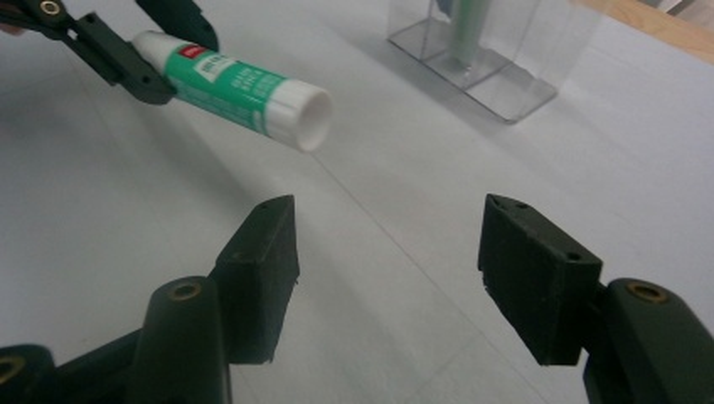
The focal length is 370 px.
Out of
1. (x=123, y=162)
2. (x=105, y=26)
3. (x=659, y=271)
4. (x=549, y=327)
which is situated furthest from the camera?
(x=123, y=162)

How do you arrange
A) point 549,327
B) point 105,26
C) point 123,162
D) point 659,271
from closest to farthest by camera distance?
point 549,327 < point 105,26 < point 659,271 < point 123,162

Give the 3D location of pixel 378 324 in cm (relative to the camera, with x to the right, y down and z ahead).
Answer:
(1.0, 5.5, 16.5)

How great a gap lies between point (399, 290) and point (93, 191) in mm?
177

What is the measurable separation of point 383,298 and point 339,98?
14.3 cm

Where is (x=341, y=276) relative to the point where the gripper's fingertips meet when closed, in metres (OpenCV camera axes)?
(-0.016, 0.030, 0.065)

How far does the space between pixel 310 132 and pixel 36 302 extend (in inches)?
5.97

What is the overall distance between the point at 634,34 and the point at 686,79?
0.06 meters

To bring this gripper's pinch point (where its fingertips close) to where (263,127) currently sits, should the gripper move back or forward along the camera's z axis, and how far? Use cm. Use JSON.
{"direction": "forward", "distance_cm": 2.5}

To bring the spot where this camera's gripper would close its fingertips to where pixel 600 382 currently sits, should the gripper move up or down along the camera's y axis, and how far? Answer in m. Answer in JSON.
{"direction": "down", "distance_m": 0.024}

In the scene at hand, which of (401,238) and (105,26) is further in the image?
(401,238)

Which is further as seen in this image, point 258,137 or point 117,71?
point 258,137

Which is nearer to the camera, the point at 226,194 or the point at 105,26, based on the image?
the point at 105,26

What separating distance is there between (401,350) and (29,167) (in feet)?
0.76

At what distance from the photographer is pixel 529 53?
0.680ft

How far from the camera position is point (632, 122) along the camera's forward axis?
243mm

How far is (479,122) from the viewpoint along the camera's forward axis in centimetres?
24.0

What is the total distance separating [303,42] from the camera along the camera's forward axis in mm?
289

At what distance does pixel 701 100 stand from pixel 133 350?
1.167 feet

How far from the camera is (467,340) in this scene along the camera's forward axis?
161 mm

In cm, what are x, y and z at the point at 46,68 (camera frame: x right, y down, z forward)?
(-22.5, -9.7, 26.3)

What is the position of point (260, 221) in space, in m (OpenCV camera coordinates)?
(-0.022, 0.005, 0.085)

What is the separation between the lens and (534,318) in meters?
0.07

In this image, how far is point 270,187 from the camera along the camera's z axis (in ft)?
0.68

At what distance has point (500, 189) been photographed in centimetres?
20.9

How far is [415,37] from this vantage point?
26.7cm

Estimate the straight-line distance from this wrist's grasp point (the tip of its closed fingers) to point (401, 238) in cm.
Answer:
8.0
